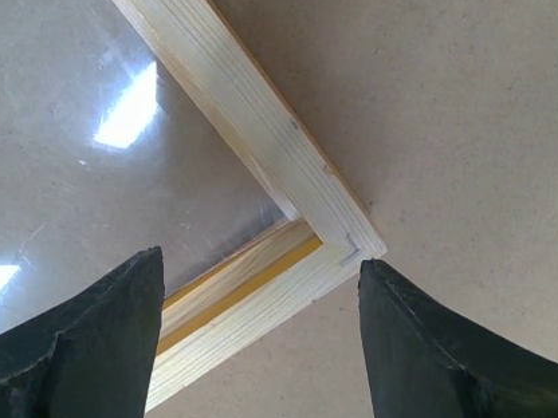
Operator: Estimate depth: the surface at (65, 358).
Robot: Roughly 0.081 metres.
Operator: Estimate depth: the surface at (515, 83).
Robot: Roughly 0.179 metres.
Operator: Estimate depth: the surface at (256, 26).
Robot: Roughly 0.165 metres.
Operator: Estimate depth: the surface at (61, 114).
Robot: Roughly 0.169 metres.
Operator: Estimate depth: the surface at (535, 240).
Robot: Roughly 0.202 metres.
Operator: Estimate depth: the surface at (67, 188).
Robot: Roughly 0.178 metres.
